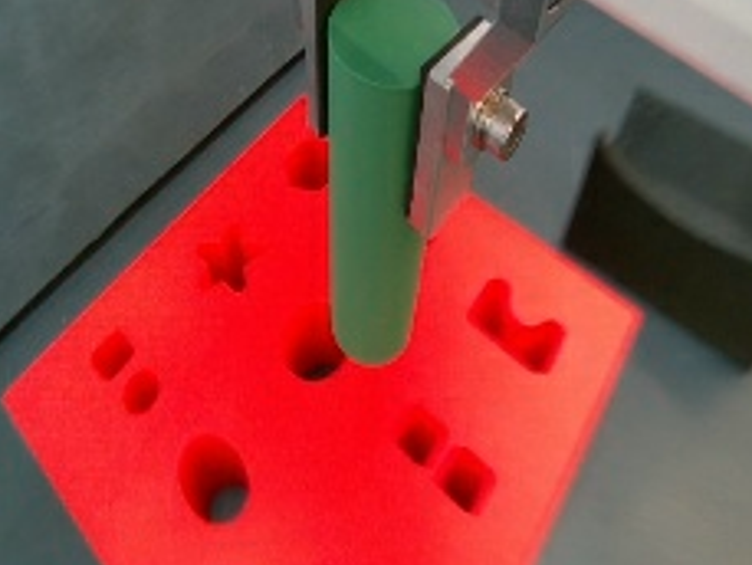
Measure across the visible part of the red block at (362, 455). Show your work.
Physical size ≈ 23.6 cm
Opposite edges: (90, 306), (536, 551)
Apparent size = √((536 − 90)² + (551 − 306)²) = 509 px
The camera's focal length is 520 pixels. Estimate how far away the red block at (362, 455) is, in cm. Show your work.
Depth = focal length × physical size / apparent size = 520 × 23.6 / 509 = 24.1 cm
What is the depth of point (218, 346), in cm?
26.1
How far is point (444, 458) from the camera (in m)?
0.23
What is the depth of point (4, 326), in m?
0.33
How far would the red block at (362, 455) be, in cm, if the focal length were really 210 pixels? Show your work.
Depth = focal length × physical size / apparent size = 210 × 23.6 / 509 = 9.7 cm
